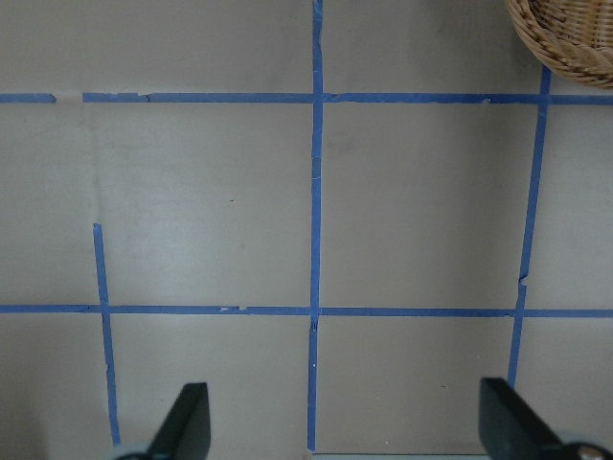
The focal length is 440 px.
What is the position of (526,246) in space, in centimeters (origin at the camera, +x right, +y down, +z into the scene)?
(24.1, 2.2, 49.8)

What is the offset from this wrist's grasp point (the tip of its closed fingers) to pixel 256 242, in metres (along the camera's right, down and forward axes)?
(-0.074, -0.042, 0.341)

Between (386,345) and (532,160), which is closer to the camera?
(532,160)

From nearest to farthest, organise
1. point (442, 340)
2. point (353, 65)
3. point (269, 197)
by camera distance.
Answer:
point (353, 65) < point (269, 197) < point (442, 340)

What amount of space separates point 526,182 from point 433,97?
13.9cm

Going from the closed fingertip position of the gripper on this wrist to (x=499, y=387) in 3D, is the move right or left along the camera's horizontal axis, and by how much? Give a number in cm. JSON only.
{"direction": "right", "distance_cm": 4.7}

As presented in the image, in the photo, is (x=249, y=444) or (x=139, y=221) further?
(x=249, y=444)

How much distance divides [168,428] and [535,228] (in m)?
0.48

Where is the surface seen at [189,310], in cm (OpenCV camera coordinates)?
(-14.4, 9.8, 51.8)

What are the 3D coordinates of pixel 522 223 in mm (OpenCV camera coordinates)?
(234, -4, 493)

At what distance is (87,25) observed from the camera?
1.491 feet

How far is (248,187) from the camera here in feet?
1.60

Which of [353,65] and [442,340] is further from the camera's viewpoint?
[442,340]

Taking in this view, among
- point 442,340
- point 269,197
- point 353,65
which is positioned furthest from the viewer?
point 442,340

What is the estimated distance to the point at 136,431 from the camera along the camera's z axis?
21.75 inches

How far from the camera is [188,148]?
479 mm

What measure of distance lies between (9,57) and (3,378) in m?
0.38

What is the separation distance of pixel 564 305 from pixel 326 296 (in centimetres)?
27.7

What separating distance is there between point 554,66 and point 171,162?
38.8 centimetres

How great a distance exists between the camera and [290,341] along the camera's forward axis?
0.53 metres

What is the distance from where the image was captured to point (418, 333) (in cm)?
52.1

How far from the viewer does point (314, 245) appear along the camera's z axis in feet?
1.64

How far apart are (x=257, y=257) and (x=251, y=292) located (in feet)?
0.14

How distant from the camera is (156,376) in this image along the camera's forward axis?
0.54 metres

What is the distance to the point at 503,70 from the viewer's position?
459 mm

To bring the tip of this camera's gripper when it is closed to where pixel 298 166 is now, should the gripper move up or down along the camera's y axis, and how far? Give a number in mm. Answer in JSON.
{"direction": "up", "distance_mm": 126}

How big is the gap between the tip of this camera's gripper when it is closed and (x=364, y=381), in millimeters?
400
